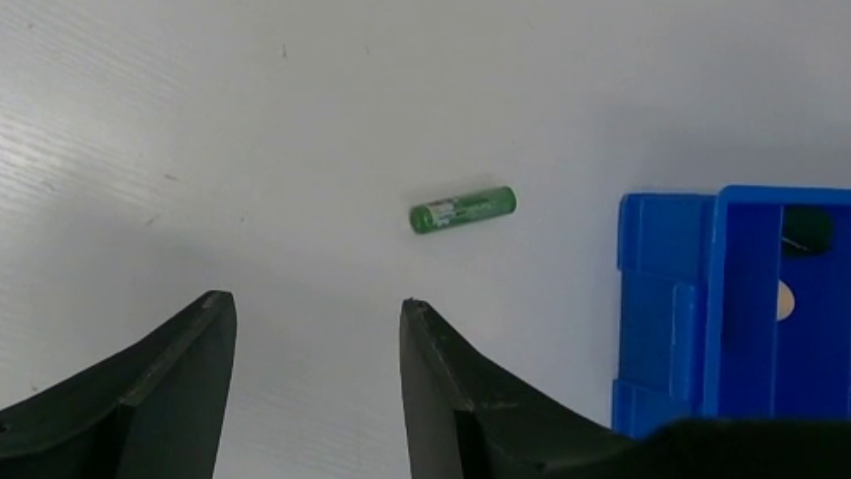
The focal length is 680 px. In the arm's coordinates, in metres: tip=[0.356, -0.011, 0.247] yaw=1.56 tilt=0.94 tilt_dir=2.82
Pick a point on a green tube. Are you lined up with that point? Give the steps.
Green tube: at (489, 203)
Going straight down, the gripper lands at: (161, 262)
Error right in the image ≈ 0.197 m
Error up in the image ≈ 0.035 m
Image right, in the arm's axes = (cos(yaw), sin(yaw)) = (cos(1.56), sin(1.56)) = (0.011, 1.000)
Image up, in the arm's axes = (-sin(yaw), cos(yaw)) = (-1.000, 0.011)
Move = error right × image right + error up × image up = 0.197 × (0.011, 1.000) + 0.035 × (-1.000, 0.011) = (-0.033, 0.197) m
Goal = tip + move = (0.356, -0.011) + (-0.033, 0.197) = (0.323, 0.186) m
Length of the move = √((-0.033)² + 0.197²) = 0.200 m
Lined up (within 0.02 m)? 0.200 ≥ 0.02, so no
